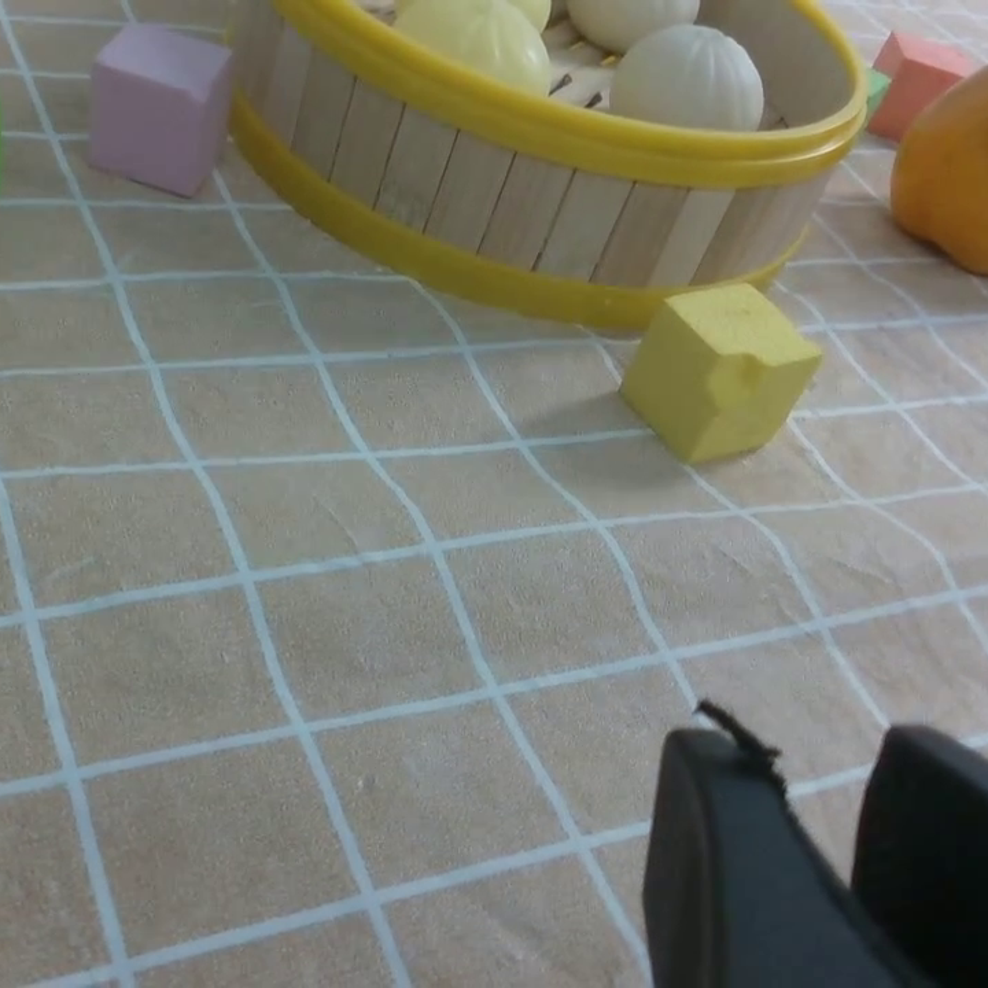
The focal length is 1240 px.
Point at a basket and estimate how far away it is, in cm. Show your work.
Pixel: (560, 210)
Edges: (251, 165), (836, 165)
Apparent size = 836 - 251 = 585 px
Physical size ≈ 17.9 cm
Distance from the camera = focal length · physical size / apparent size = 1240 · 17.9 / 585 = 37.9 cm
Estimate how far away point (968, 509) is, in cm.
36.1
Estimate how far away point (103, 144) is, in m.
0.371
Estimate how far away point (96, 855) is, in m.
0.221
